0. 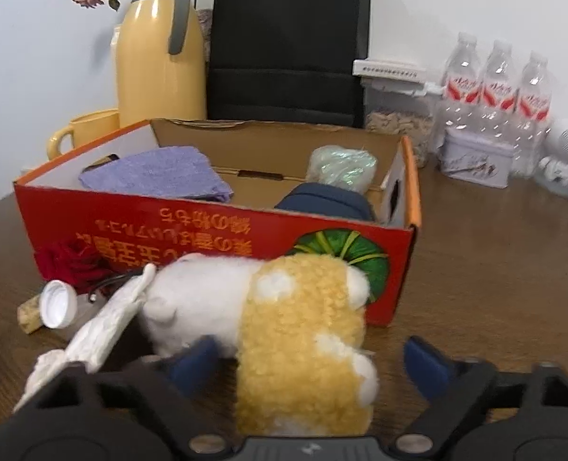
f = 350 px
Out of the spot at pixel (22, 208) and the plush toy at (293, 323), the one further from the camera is the spot at pixel (22, 208).
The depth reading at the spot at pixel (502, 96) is 456 mm.
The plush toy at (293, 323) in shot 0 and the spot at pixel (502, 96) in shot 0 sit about 535 mm from each other.
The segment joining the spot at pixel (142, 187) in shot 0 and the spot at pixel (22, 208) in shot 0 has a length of 121 mm.
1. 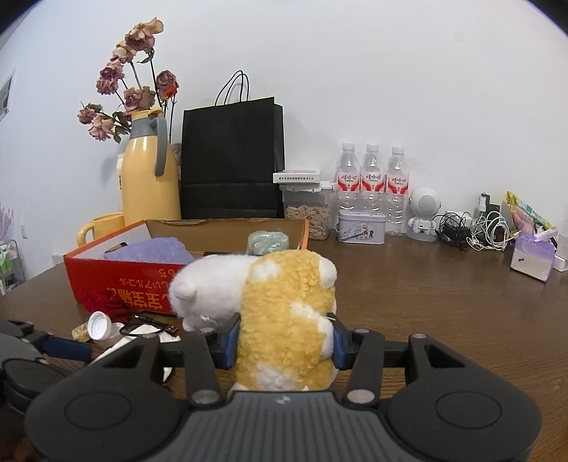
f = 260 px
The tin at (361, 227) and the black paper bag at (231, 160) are 339 mm apart.
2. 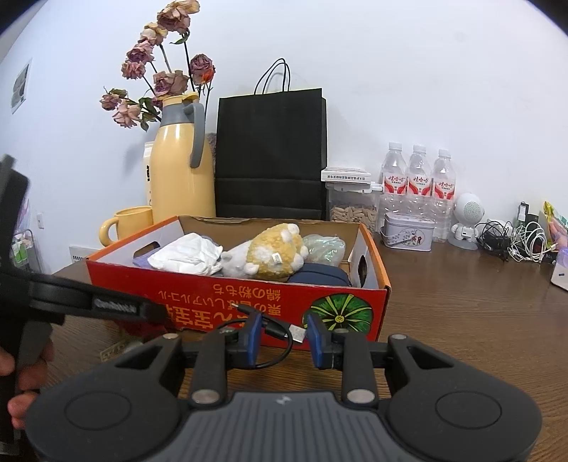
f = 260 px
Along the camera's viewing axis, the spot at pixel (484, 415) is 39 mm out.
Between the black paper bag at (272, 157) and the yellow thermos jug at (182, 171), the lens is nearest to the yellow thermos jug.
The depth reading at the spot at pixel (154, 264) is 286 mm.
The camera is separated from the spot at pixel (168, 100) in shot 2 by 432 mm.
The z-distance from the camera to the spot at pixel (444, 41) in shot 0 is 496 mm.
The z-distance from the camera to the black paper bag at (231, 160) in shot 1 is 591 mm.
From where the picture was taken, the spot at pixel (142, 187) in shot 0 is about 304 mm away.
